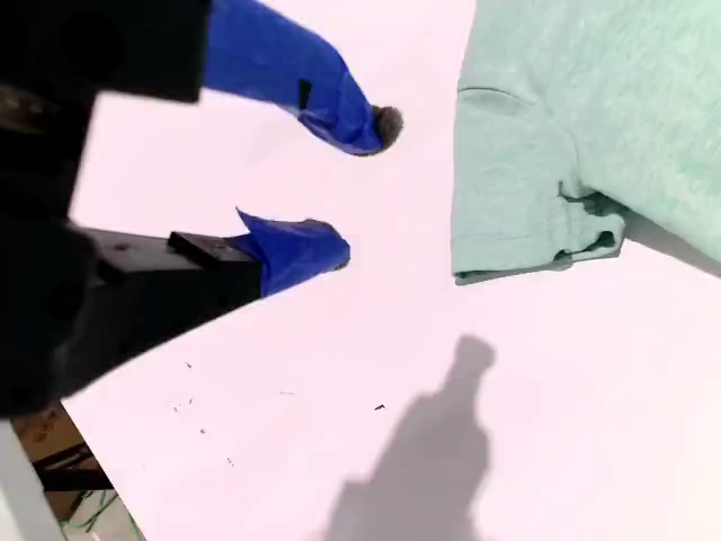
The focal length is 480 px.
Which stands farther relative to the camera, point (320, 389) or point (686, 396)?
point (320, 389)

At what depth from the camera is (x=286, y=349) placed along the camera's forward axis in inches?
9.14

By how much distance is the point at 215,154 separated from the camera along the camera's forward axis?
11.58 inches

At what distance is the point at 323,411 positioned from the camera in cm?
21.3

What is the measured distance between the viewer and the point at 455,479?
17.4 centimetres

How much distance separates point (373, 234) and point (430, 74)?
80 millimetres

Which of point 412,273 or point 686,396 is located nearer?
point 686,396

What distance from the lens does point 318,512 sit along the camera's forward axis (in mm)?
205

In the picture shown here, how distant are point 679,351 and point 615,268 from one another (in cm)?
3.1

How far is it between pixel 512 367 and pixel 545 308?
2.6cm

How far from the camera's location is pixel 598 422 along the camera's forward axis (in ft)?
0.499

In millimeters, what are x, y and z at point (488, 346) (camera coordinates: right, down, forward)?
(37, 34, 176)

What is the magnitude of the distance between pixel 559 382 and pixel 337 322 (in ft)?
0.322

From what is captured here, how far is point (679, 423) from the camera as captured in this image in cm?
14.1

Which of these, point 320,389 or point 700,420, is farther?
point 320,389

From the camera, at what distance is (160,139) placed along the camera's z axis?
13.11 inches

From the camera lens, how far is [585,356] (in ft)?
0.515

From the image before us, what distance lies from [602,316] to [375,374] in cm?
9.2

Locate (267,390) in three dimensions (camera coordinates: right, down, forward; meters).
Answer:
(-0.057, 0.069, 0.234)

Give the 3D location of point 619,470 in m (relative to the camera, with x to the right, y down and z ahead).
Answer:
(0.069, 0.069, 0.147)

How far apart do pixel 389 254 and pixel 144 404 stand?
188 mm
